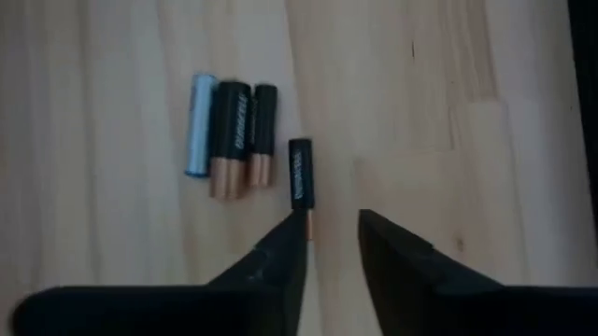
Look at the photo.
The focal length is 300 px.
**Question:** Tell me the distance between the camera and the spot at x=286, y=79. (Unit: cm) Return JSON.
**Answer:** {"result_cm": 13.5}

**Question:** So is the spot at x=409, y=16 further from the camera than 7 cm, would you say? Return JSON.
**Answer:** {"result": true}

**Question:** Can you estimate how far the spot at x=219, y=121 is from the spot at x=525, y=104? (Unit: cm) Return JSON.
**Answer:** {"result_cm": 13.8}

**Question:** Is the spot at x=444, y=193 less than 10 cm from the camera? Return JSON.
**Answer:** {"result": false}

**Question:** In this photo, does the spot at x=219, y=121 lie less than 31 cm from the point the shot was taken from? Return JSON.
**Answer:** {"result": true}

